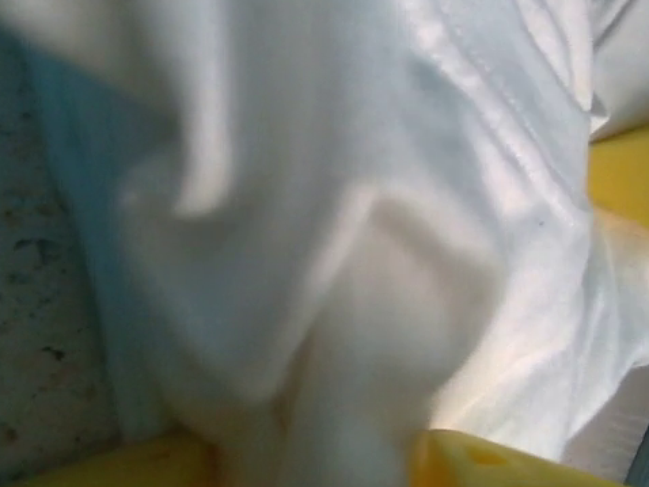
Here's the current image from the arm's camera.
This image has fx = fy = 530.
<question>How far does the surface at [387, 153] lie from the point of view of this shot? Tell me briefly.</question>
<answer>Close to 76 millimetres.</answer>
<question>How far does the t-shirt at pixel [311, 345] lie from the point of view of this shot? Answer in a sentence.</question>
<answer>It's 75 millimetres away.</answer>
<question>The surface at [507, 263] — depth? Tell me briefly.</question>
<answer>About 94 millimetres.</answer>
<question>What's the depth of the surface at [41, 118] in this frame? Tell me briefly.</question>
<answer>Looks like 70 millimetres.</answer>
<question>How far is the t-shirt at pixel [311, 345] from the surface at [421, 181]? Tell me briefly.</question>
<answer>approx 29 millimetres</answer>
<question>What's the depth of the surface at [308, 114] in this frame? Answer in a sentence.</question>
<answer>The camera is 71 millimetres from the surface at [308, 114].</answer>
